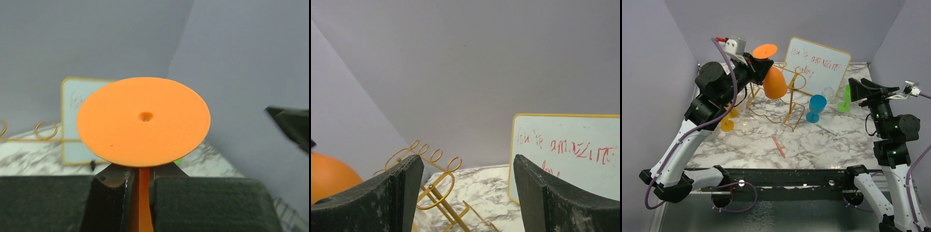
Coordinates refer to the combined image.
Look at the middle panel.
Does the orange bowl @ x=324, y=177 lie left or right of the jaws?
Left.
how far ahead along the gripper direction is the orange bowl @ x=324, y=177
About 5.8 centimeters.
